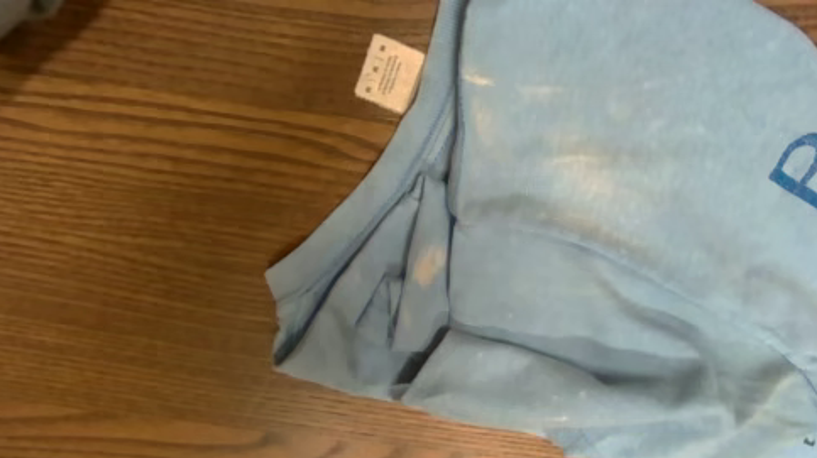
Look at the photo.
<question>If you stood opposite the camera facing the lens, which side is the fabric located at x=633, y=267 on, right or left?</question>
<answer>Left.</answer>
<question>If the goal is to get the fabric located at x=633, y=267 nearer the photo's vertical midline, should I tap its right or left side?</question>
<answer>Right.</answer>
